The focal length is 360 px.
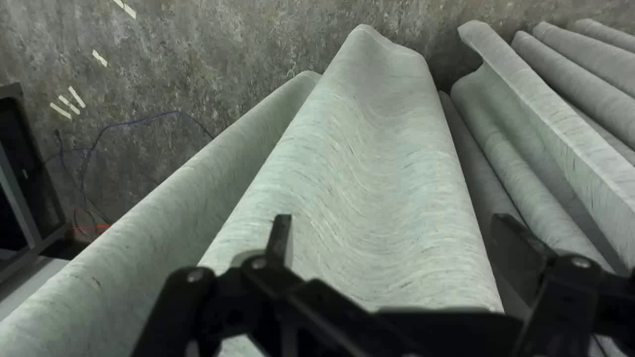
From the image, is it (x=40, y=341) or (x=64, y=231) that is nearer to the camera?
(x=40, y=341)

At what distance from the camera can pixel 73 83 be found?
5.305 ft

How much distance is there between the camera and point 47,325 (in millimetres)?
277

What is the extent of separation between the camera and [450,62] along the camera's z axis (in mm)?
1272

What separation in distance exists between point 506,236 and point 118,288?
0.325 m

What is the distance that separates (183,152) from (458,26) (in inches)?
48.96

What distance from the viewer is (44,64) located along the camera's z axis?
1603 millimetres

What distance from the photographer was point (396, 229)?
426 millimetres

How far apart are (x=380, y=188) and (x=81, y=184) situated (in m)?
1.913

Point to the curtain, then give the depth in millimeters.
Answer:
(377, 163), 569 millimeters

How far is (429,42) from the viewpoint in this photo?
4.127 ft

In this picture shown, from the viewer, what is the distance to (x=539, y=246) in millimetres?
128

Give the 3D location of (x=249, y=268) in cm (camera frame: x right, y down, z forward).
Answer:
(-2.2, 2.7, 11.3)

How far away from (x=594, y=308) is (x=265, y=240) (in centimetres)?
24.4

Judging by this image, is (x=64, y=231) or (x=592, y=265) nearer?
(x=592, y=265)

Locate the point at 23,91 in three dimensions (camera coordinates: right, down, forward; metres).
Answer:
(-1.374, -0.411, 1.696)

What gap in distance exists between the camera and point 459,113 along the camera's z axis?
3.218ft

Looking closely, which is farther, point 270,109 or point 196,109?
point 196,109
